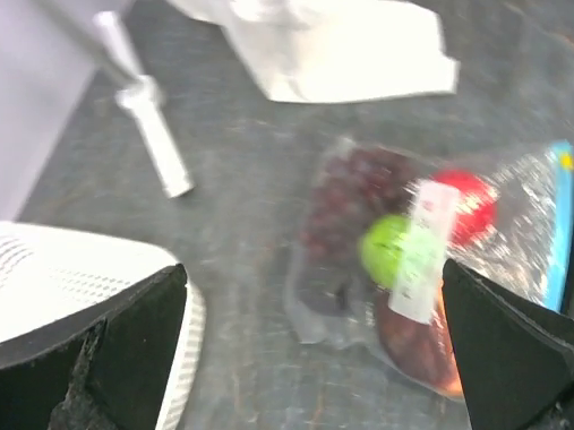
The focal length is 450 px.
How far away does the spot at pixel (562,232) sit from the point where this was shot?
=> about 15.1 in
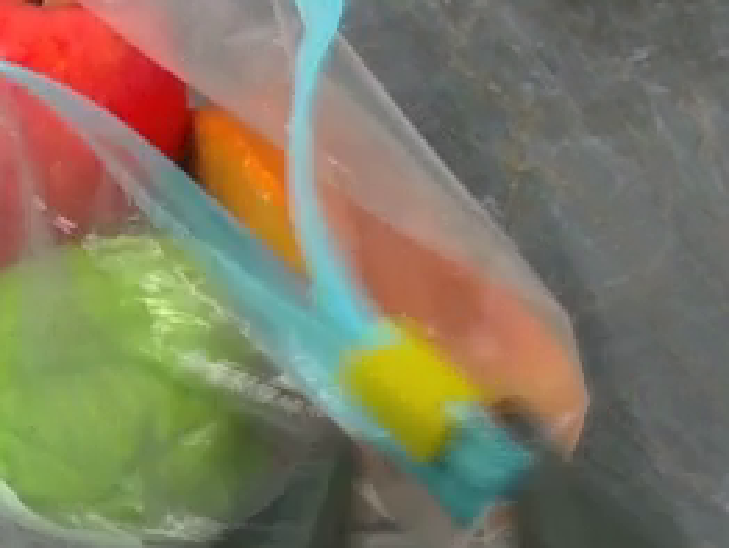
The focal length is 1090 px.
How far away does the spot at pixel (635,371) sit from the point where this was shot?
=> about 15.7 in
